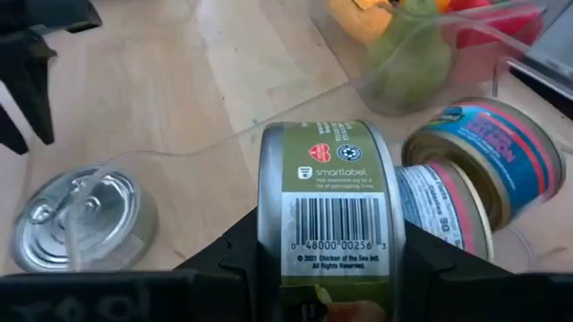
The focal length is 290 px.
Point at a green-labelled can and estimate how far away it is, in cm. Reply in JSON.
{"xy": [333, 237], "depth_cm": 7.2}
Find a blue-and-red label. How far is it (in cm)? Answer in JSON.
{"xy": [478, 122], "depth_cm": 15.2}
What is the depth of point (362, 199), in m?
0.076
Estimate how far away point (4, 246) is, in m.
0.233
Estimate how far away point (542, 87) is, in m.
0.294
